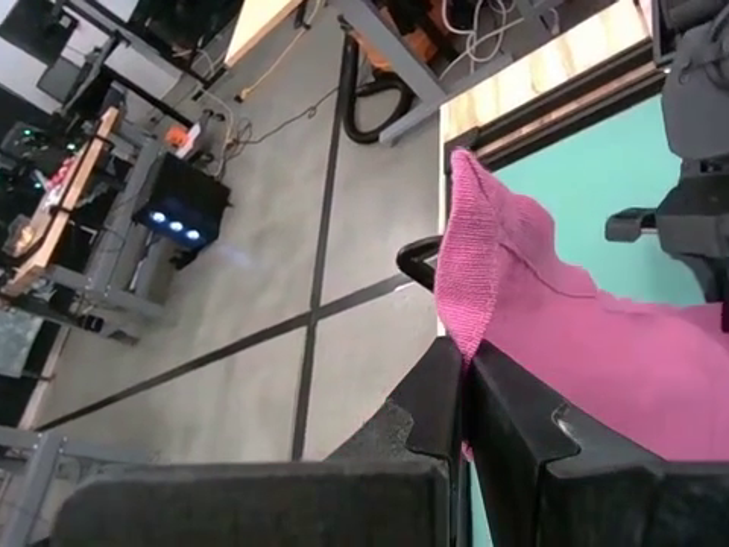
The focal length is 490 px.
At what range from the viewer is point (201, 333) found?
2.833 meters

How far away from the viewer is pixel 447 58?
220.7 cm

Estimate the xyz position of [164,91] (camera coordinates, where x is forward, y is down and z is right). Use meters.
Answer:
(4.209, -1.484, -1.618)

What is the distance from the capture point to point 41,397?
4.052 metres

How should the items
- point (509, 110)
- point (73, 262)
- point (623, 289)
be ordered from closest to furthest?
point (623, 289)
point (509, 110)
point (73, 262)

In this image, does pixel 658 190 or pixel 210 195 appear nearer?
pixel 658 190

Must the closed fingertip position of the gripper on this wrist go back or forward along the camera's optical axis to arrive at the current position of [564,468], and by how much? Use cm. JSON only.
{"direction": "back", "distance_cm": 5.4}

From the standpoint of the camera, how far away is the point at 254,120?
359.8cm

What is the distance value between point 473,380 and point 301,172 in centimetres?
280.1

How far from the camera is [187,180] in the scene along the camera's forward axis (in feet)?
10.253

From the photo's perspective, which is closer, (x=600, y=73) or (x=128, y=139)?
(x=600, y=73)

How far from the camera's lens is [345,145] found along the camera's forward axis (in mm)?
2619

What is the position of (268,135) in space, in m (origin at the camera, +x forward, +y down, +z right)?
(3.313, -0.900, -0.621)

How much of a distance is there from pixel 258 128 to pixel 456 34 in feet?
5.647

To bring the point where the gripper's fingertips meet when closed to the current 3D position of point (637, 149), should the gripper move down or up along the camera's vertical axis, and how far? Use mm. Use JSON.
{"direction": "up", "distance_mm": 152}

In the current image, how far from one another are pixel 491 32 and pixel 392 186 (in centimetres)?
80.4

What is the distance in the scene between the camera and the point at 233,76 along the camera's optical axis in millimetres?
4200

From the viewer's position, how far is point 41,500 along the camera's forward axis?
7.290ft

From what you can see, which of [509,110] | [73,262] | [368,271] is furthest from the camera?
[73,262]

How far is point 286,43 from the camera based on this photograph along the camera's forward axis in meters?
3.738

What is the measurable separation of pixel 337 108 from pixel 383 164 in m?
0.719

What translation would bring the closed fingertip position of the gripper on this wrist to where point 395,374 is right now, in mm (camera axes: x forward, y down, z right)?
(1612, 334, 91)

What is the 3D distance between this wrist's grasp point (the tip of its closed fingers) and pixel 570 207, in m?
0.476

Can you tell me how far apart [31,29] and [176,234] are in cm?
181.5

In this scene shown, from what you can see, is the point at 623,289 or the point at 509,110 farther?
the point at 509,110

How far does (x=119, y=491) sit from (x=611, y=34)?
69.0 cm

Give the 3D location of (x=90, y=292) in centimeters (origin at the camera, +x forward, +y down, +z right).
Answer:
(290.0, 10.7, -151.6)
